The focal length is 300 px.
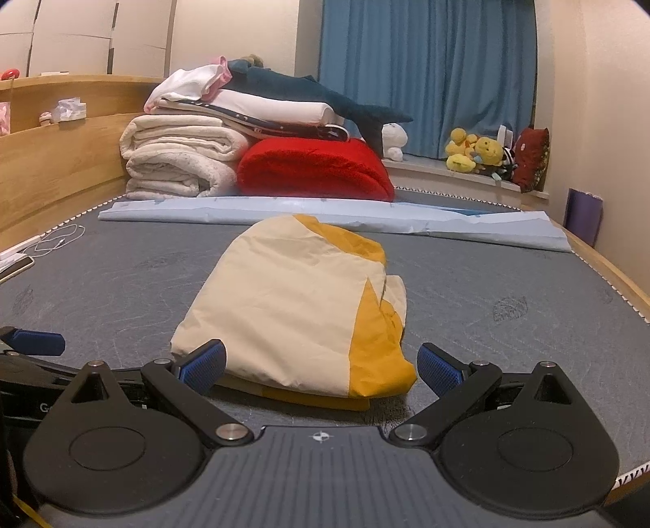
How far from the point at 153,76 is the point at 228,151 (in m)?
0.960

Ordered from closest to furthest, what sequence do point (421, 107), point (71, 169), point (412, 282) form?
point (412, 282) → point (71, 169) → point (421, 107)

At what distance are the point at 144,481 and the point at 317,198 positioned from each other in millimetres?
1074

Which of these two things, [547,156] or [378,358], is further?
[547,156]

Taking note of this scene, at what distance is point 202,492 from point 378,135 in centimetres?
132.4

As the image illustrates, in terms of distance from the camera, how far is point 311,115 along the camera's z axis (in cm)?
106.3

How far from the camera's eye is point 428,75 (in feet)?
6.005

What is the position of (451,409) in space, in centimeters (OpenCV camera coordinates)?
(3.2, 3.4, 6.4)

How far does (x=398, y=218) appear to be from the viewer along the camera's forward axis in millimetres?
979

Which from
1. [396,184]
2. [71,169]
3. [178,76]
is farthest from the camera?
[396,184]

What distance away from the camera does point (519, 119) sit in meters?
1.767

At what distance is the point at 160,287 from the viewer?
56.6 cm

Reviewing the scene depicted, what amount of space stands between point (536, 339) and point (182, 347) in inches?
23.32

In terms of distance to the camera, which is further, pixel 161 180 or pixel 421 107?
pixel 421 107

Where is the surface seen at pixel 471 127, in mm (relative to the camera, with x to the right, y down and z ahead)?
(1150, -1113, 1956)

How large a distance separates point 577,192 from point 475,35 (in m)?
1.501

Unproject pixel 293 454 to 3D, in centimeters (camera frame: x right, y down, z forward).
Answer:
(-0.6, 3.5, 5.1)

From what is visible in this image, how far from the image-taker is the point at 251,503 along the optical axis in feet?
0.123

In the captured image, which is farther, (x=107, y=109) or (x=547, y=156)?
(x=547, y=156)

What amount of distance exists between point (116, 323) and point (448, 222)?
3.333 ft

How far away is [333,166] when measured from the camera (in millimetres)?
1030

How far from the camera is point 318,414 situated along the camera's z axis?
1.093ft

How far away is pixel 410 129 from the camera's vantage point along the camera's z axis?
6.677ft
